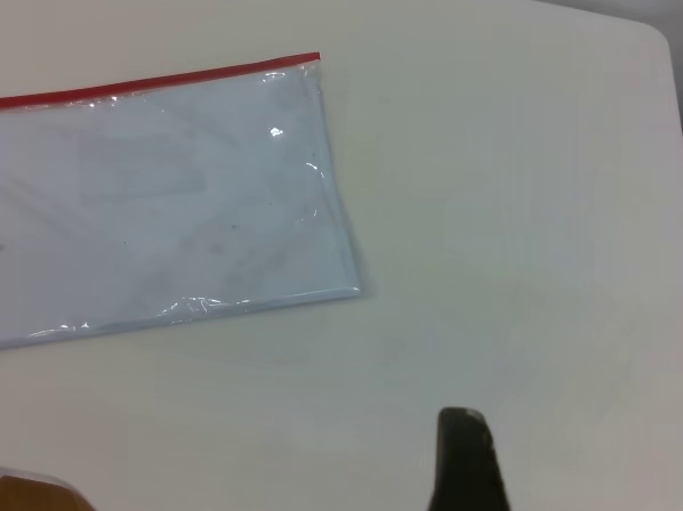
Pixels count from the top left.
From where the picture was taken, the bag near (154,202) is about 54.6 cm away.
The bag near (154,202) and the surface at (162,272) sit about 6.4 cm from each other.
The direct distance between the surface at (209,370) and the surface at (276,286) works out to 8.0 cm.
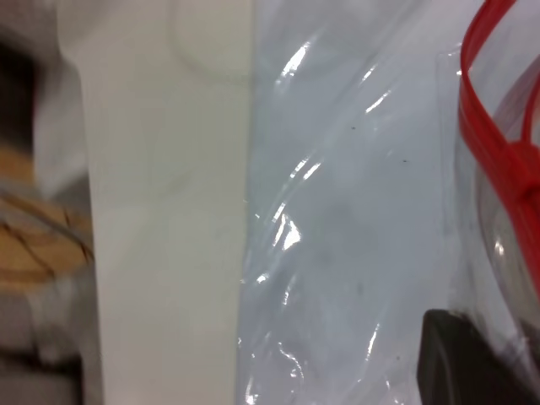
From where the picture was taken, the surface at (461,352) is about 10.4 cm away.
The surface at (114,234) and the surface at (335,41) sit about 19.0 cm from each other.
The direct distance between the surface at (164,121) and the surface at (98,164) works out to 6.7 cm.
